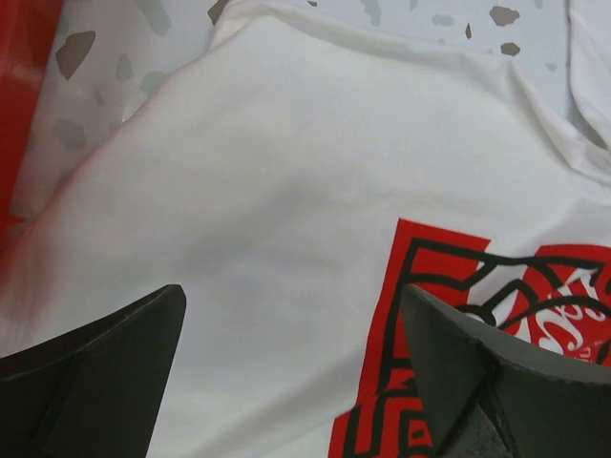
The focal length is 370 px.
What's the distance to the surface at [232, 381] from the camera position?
22.4 cm
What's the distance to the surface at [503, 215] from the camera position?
24.9 cm
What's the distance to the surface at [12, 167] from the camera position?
17.8 cm
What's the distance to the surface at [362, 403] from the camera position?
24.3 cm
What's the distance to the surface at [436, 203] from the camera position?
23.8 cm
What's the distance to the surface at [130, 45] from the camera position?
19.3 cm
